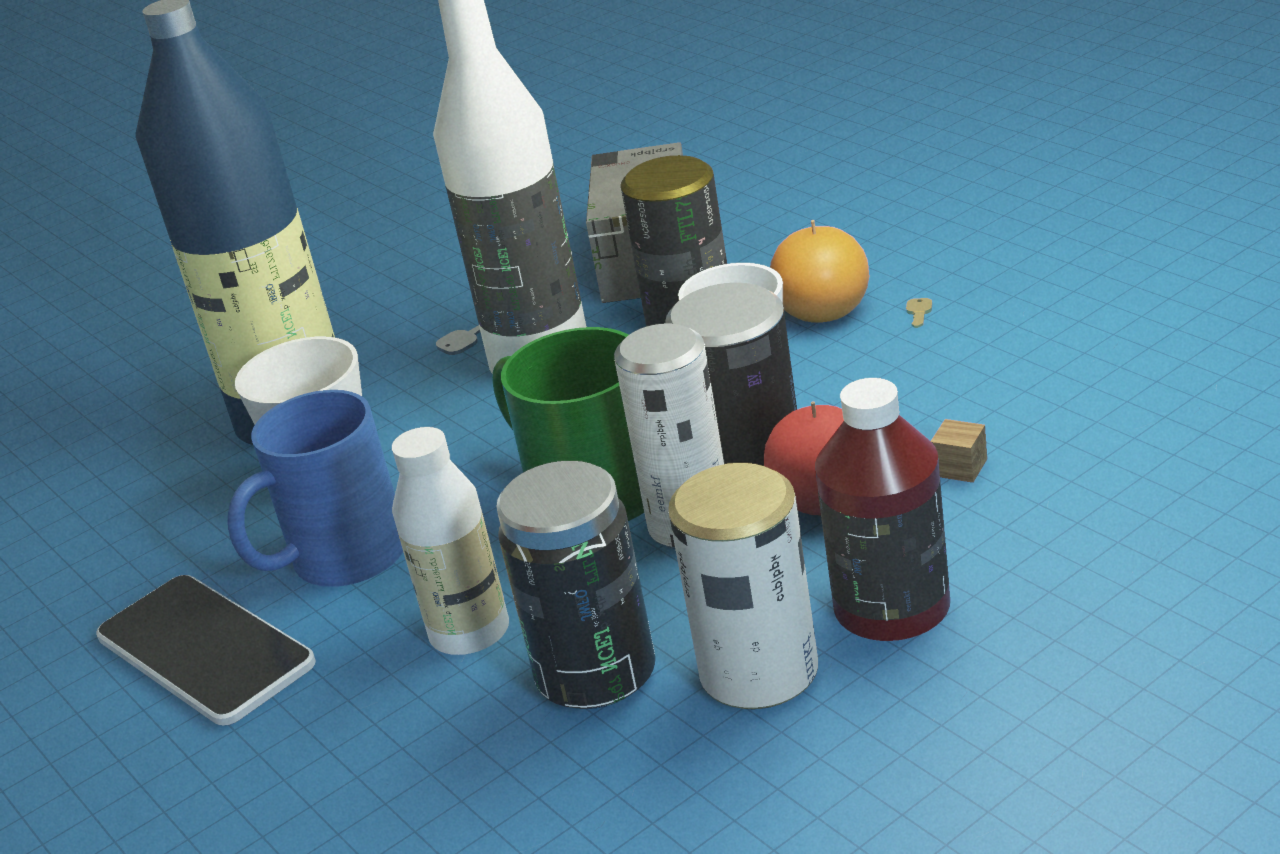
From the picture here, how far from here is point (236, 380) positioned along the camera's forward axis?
1.207 metres

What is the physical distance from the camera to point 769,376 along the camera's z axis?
1125 millimetres

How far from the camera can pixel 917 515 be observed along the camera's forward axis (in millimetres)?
974

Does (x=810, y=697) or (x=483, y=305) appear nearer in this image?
(x=810, y=697)

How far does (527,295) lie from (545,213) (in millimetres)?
60

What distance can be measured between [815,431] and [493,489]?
23.5cm

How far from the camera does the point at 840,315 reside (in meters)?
1.298

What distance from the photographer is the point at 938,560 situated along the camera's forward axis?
1002 millimetres

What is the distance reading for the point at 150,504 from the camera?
125.7cm

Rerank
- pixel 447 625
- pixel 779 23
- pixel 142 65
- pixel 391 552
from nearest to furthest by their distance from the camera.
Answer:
pixel 447 625
pixel 391 552
pixel 779 23
pixel 142 65

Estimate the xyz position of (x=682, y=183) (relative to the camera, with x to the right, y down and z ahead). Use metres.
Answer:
(0.029, -0.169, 1.264)

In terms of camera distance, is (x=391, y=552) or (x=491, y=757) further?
(x=391, y=552)

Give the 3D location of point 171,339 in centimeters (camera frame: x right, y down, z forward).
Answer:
(-37.4, -7.0, 145.9)

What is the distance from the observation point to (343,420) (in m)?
1.157

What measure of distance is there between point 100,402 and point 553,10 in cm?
77.7

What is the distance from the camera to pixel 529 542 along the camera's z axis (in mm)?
946

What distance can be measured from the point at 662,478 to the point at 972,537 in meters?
0.187
